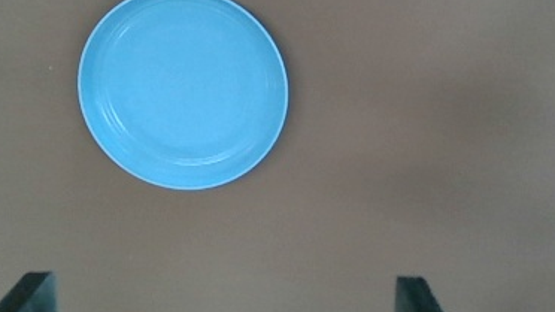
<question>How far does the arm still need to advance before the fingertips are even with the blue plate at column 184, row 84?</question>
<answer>399 mm.</answer>
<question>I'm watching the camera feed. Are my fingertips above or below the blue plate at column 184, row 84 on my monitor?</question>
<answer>Below.</answer>
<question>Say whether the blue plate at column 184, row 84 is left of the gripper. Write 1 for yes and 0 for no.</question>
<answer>1</answer>
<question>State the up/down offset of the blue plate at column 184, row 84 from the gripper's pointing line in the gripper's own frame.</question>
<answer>Up: 9 mm.</answer>
